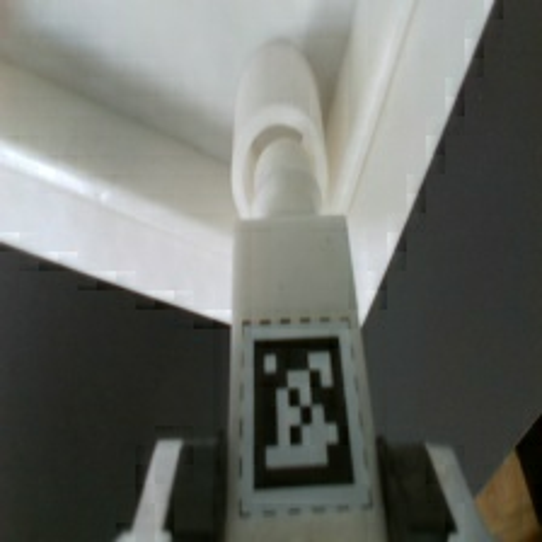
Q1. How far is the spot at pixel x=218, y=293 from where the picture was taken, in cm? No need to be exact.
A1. 15 cm.

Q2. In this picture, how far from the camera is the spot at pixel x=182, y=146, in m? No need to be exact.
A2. 0.15 m.

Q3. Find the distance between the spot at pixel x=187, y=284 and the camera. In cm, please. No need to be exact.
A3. 15 cm.

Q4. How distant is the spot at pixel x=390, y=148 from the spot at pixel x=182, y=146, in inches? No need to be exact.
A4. 3 in.

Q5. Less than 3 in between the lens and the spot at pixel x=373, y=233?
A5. No.

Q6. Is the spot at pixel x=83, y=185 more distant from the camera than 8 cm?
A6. Yes.

